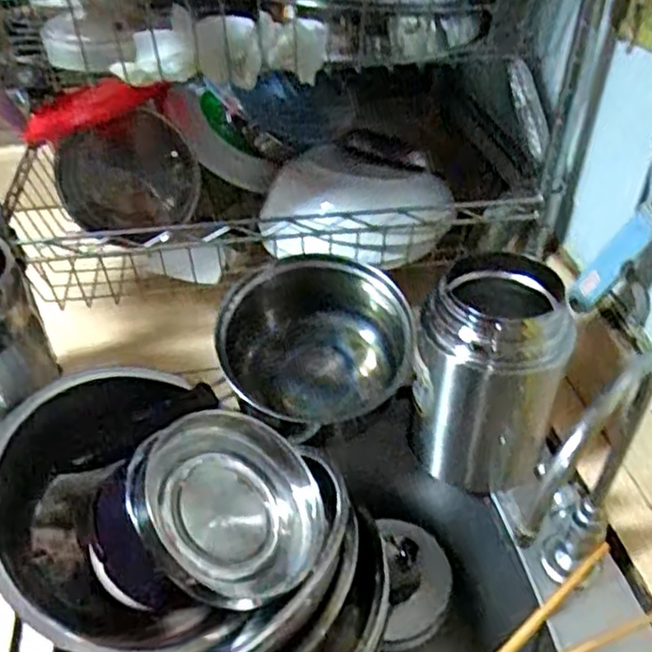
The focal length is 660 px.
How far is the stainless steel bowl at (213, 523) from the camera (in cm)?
45.8
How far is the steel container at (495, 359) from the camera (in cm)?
51.4
